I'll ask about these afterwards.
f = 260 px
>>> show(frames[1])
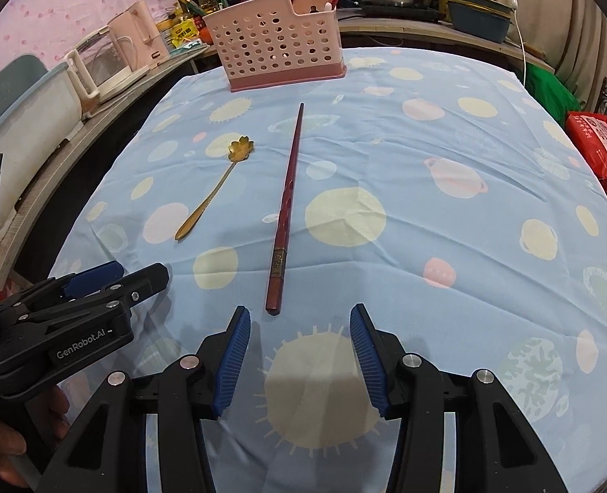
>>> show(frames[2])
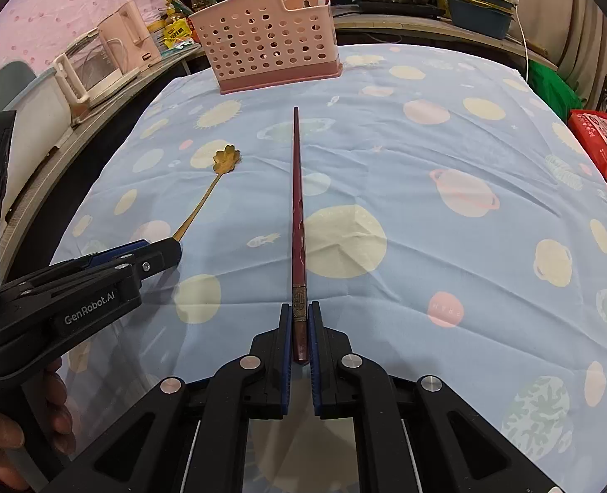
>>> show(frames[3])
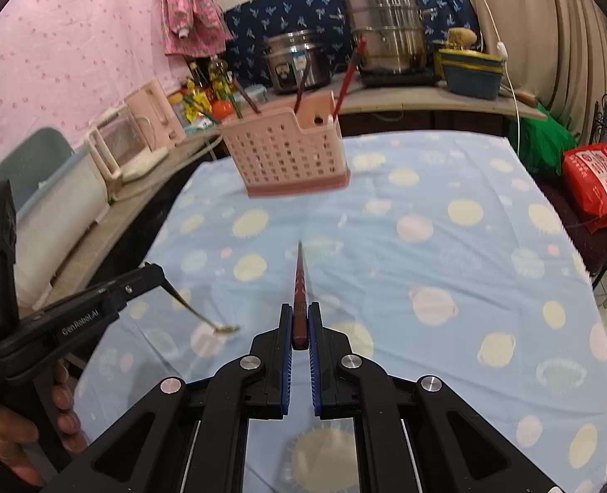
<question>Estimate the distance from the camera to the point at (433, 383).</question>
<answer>6.1 centimeters</answer>
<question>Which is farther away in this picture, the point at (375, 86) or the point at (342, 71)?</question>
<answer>the point at (342, 71)</answer>
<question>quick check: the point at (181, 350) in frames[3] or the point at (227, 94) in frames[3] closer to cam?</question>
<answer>the point at (181, 350) in frames[3]</answer>
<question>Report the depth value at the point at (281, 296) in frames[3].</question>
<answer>28.6 centimeters</answer>
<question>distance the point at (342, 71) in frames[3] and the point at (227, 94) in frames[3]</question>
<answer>57.5 centimeters</answer>
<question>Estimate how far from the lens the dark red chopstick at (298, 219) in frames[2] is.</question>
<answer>15.5 centimeters</answer>
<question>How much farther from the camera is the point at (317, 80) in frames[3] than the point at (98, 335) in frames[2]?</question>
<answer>71.9 centimeters</answer>
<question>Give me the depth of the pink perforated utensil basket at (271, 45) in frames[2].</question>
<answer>25.5 centimeters</answer>
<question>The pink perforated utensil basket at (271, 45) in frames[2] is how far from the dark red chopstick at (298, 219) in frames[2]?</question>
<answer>26.6 centimeters</answer>
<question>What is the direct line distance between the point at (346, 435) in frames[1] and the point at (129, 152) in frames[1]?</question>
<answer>44.7 centimeters</answer>
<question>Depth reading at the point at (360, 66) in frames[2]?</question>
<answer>29.5 centimeters</answer>
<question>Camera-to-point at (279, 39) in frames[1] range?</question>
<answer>26.8 centimeters</answer>
